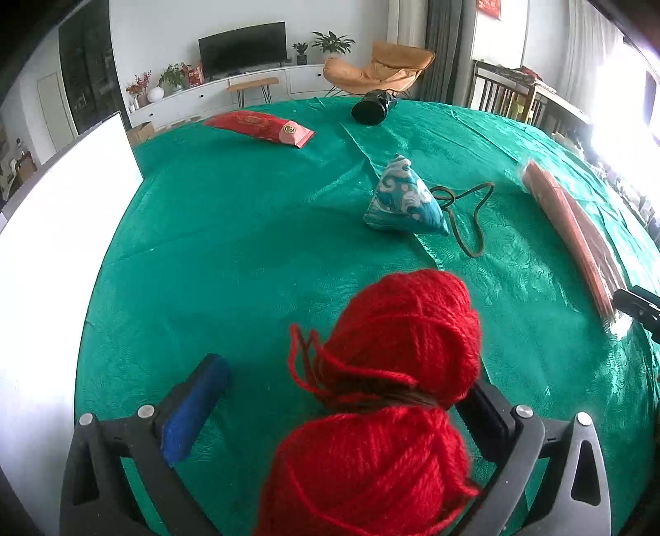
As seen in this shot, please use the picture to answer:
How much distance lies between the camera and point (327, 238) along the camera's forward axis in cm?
15.8

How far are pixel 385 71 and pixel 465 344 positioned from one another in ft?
6.799

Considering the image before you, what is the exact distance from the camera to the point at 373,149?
0.240 m

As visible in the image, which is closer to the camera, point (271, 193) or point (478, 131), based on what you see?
point (271, 193)

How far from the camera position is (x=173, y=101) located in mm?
1684

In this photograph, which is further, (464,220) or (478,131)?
(478,131)

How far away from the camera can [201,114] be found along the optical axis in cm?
190.4

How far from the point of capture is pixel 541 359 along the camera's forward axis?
0.106 meters

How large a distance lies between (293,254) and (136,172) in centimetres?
24.4

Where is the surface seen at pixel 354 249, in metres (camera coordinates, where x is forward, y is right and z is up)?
(0.152, 0.012, 0.021)

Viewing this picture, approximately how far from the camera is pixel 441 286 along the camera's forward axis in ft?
0.284

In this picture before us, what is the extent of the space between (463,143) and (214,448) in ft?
1.302

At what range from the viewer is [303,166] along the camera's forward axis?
0.214 meters

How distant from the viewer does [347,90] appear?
1361mm

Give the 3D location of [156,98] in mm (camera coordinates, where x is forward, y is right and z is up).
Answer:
(1605, -1829, 1911)

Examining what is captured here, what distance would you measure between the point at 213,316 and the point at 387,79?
5.906 ft

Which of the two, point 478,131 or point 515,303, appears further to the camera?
point 478,131

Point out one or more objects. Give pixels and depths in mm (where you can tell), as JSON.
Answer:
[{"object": "white board", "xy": [62, 215]}, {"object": "red yarn skein", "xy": [396, 371], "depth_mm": 73}, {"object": "green cloth", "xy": [248, 248], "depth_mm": 153}, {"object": "red packet", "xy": [260, 128], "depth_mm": 240}, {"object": "teal patterned pouch", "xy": [406, 202], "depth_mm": 138}]
